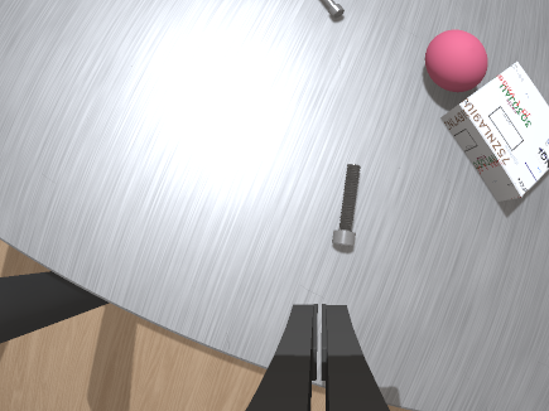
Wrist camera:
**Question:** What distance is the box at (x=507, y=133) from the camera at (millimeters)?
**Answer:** Roughly 185 mm

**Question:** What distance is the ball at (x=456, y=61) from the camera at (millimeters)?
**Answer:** Roughly 181 mm

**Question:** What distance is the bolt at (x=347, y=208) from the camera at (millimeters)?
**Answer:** Roughly 200 mm

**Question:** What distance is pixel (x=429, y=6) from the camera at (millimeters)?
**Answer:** Roughly 222 mm

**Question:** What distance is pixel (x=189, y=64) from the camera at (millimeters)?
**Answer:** Roughly 217 mm

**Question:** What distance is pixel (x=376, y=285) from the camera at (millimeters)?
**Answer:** Roughly 204 mm

